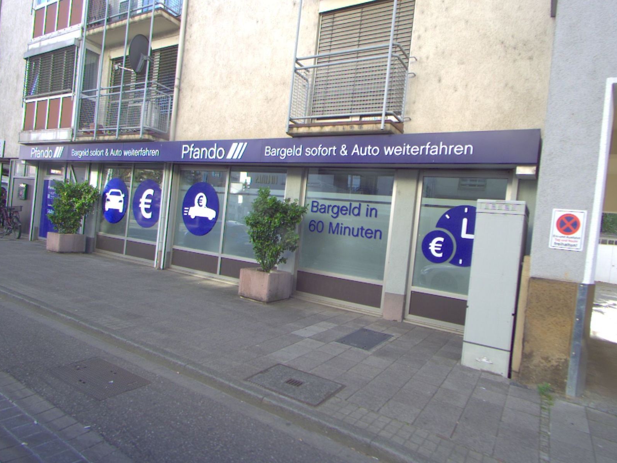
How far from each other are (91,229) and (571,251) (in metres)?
11.5

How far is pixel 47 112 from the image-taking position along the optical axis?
38.2 feet

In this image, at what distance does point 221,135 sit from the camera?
8.60m

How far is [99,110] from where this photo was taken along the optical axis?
11082 mm

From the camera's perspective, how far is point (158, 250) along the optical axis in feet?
30.7

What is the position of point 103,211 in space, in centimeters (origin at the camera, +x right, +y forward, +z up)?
(-570, 1103, 53)

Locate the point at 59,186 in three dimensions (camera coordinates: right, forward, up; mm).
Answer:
(-6623, 10631, 1147)

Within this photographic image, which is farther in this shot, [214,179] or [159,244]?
[214,179]

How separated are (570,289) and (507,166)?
2.15 metres

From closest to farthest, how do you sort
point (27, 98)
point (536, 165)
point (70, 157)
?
point (536, 165) → point (70, 157) → point (27, 98)

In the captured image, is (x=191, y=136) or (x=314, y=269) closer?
(x=314, y=269)

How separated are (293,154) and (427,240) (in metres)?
2.77

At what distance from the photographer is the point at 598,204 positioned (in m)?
3.65

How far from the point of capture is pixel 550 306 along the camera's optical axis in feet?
12.4

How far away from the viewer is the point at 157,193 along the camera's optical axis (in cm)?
980

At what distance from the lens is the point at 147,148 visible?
915cm

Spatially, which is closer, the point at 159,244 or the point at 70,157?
the point at 159,244

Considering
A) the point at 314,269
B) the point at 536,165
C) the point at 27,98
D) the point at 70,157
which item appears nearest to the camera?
the point at 536,165

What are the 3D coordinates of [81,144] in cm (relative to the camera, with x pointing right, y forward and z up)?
(-614, 1084, 227)

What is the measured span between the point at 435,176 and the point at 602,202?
104 inches

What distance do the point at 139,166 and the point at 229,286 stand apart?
5238 millimetres

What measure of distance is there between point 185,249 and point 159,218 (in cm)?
106

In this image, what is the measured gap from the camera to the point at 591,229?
3662mm
